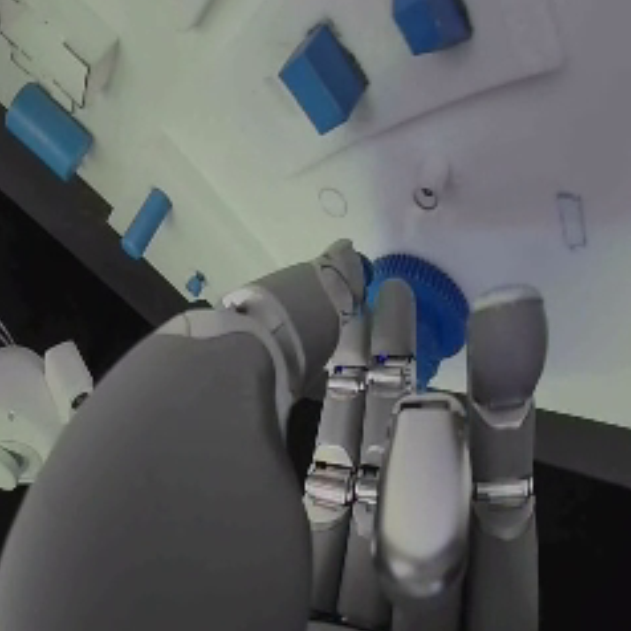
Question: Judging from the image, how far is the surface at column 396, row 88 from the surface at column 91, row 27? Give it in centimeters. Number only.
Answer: 14

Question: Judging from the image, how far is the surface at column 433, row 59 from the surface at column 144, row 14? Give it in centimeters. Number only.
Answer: 12

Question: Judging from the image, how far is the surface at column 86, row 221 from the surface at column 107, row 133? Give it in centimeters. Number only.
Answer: 25

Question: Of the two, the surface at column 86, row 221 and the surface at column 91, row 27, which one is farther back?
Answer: surface at column 86, row 221

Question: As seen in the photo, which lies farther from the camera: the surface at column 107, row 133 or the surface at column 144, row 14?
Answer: surface at column 107, row 133

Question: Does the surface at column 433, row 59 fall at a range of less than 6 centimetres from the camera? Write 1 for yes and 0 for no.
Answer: 0

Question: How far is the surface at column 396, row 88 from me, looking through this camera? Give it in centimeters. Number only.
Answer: 11

